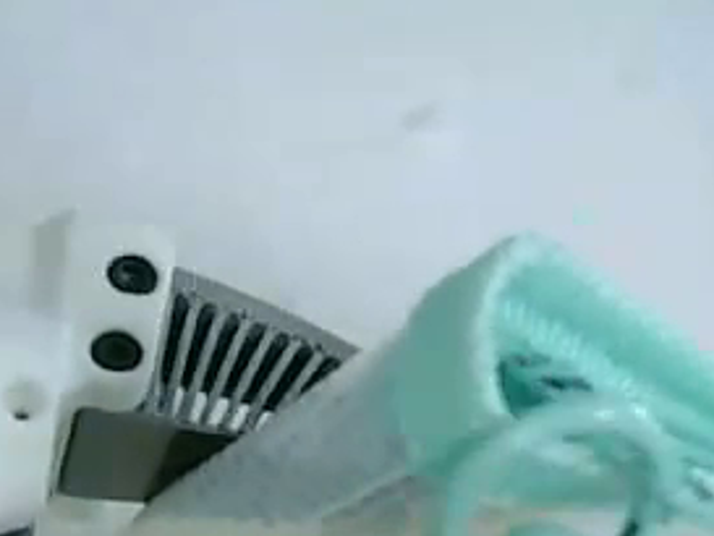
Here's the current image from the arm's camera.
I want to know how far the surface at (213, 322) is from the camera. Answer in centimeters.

Approx. 16.4 cm.

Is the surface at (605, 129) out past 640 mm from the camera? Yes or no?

No.

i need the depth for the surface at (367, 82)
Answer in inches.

Approx. 18.5 in.

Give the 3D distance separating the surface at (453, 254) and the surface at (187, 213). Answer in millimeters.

Approx. 94 mm.

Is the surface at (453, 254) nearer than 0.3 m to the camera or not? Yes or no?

No.

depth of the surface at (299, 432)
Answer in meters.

Approx. 0.147 m.

